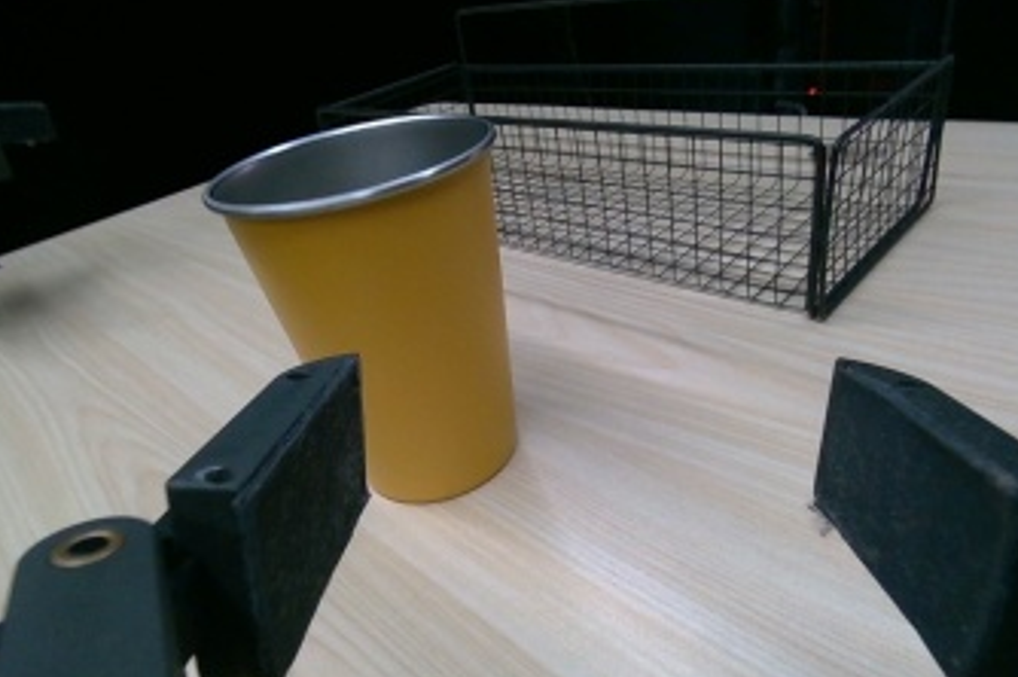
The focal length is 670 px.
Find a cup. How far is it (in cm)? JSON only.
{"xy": [376, 300], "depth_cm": 17.5}
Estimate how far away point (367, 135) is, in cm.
22.9
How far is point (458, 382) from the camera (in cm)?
20.1
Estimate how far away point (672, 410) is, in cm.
24.7
